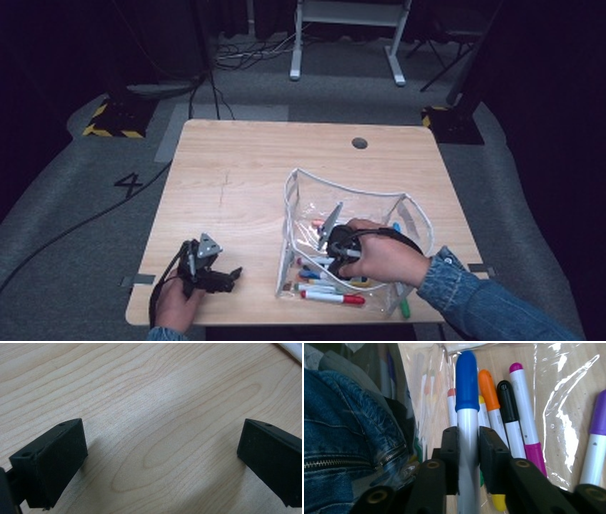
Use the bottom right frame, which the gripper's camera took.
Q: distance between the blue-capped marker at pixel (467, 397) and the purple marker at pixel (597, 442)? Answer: approx 14.8 centimetres
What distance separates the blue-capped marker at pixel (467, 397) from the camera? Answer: About 11.4 centimetres from the camera.
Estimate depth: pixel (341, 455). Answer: Around 18.3 centimetres.
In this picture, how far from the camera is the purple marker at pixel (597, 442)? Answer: Its depth is about 15.7 centimetres.
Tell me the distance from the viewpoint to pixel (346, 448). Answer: Around 19.5 centimetres.
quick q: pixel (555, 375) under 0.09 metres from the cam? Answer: Nope
